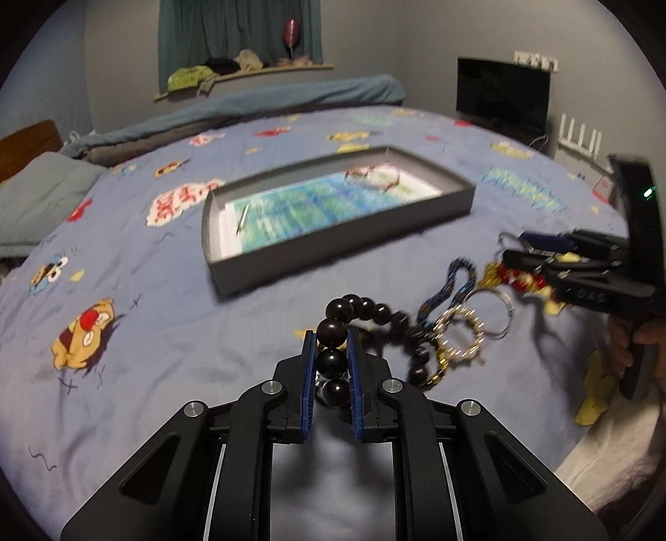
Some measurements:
Relative to the camera, the surface at x=542, y=320 sits at a depth of 16 cm.
In terms of distance to the camera, between the surface at x=338, y=400 and the surface at x=213, y=273 the larger belongs to the surface at x=213, y=273.
The front-to-back separation from the surface at x=349, y=333 back to the surface at x=543, y=260 is 4 cm.
The z-distance from the camera to the surface at x=272, y=97 is 98 cm.
In camera coordinates, the surface at x=393, y=287 has a depth of 20 cm.
